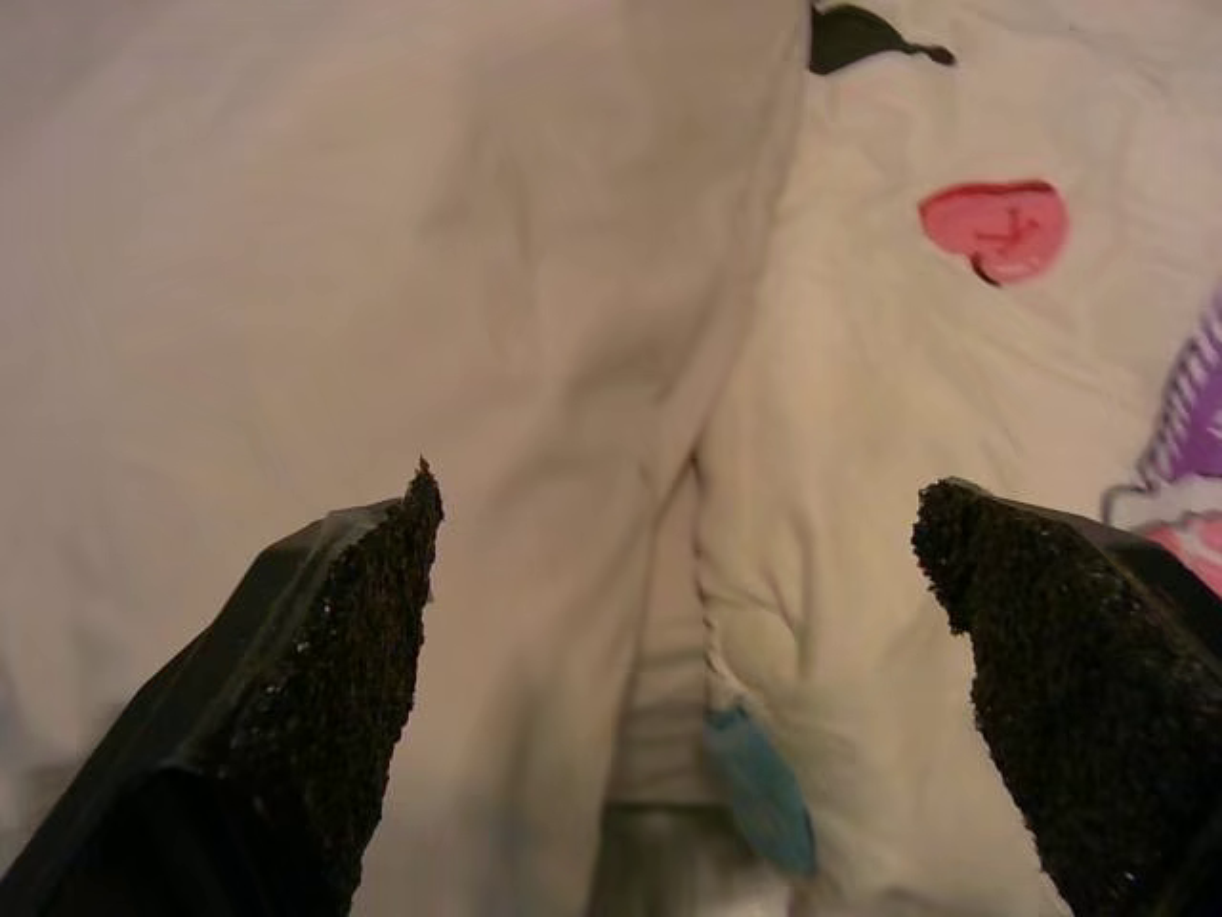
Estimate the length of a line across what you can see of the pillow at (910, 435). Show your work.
True size ≈ 14.2 cm
Endpoints: (728, 391), (1110, 485)
Size in the image = sqrt((1110 - 728)^2 + (485 - 391)^2) = 393 px
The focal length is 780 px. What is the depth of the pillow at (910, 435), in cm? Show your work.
Distance from the camera = focal length * true size / size in the image = 780 * 14.2 / 393 = 28.2 cm
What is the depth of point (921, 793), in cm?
25.4
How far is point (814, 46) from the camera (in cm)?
44.4
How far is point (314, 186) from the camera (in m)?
0.248
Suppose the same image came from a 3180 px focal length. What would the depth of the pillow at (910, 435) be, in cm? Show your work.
Distance from the camera = focal length * true size / size in the image = 3180 * 14.2 / 393 = 114.9 cm
